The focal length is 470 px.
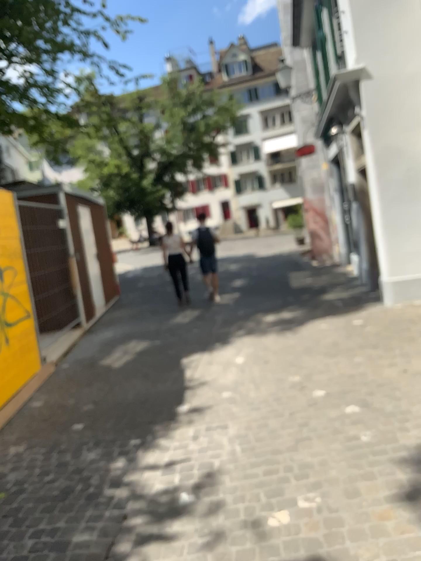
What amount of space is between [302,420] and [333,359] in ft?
4.08

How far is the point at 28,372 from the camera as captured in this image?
4957 mm

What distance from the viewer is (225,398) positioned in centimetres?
399

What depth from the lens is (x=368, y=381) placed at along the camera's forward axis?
3635 mm

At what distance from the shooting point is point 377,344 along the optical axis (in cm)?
449

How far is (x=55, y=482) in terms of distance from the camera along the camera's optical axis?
3.03m

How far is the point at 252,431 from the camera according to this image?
324 centimetres

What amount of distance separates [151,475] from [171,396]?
1.39 meters

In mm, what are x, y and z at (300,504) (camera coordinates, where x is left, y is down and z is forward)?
(-434, 1099, 2309)

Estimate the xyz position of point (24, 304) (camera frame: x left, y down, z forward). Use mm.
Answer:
(1974, 272, 4992)

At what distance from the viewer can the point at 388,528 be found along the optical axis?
2016 millimetres

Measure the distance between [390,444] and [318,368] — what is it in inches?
60.7

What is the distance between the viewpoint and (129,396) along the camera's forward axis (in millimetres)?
4457

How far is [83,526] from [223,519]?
785 mm

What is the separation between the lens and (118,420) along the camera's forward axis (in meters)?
3.90

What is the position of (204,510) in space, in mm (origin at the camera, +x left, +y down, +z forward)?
(38, 1201, 2453)
